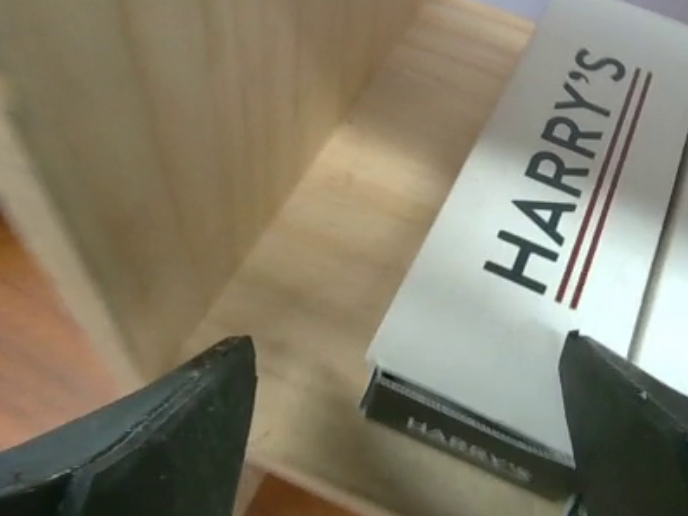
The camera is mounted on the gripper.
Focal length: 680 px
(1) What distance separates the spot at (508, 371) from the camera?
Solution: 149 mm.
(2) From the camera, how far is the spot at (567, 388)?
Solution: 142 mm.
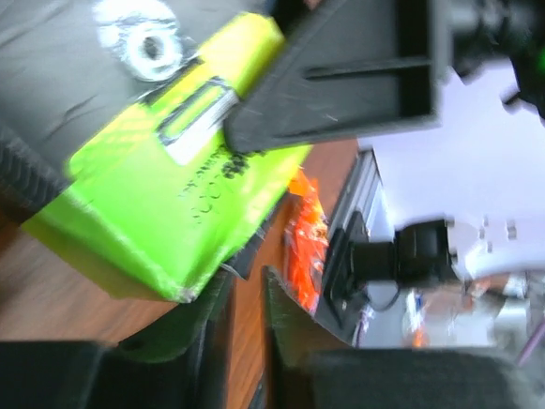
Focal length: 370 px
(3) What distance separates the spot at (489, 44) from the camera?
Solution: 192 mm.
(4) From the camera, how far is the spot at (355, 1)?
Solution: 131 mm.
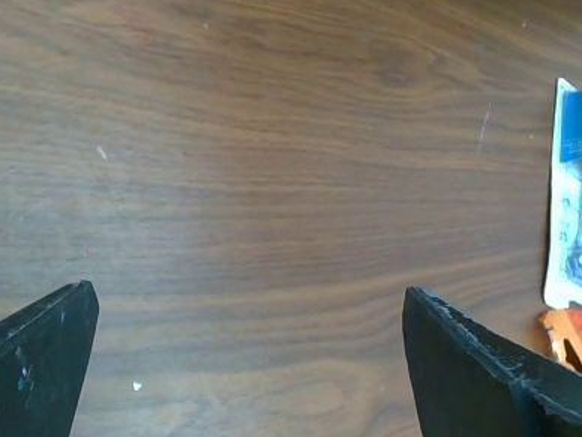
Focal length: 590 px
(5) What distance separates the spot at (116, 11) from the camera?
Solution: 275 mm.
(6) From the camera, how far is the spot at (290, 271)?
Solution: 308 mm.
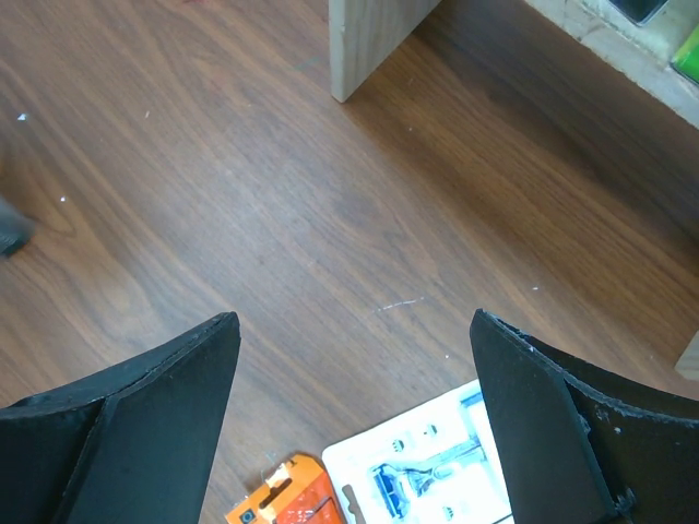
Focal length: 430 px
(7) What distance separates the spot at (189, 123) from the camera?
Solution: 384 mm.
(8) From the camera, how far is the spot at (635, 47)?
Solution: 172 mm.
